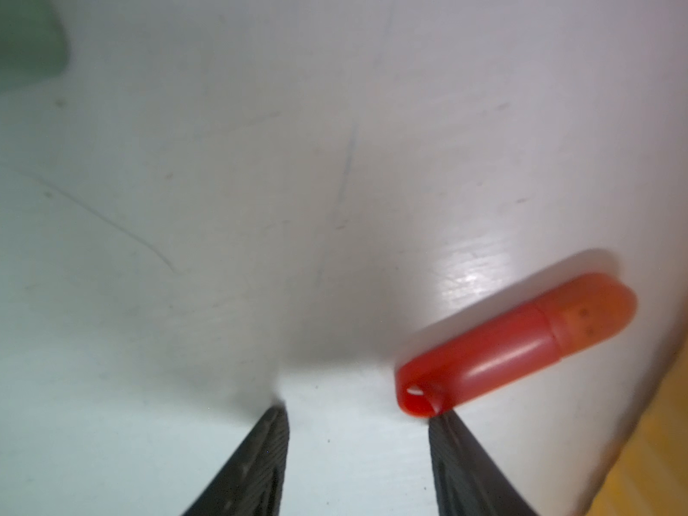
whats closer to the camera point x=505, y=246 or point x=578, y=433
Point x=505, y=246.
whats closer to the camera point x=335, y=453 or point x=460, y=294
Point x=460, y=294.
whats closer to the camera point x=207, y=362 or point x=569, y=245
Point x=569, y=245.
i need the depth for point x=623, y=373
Approximately 81 millimeters.
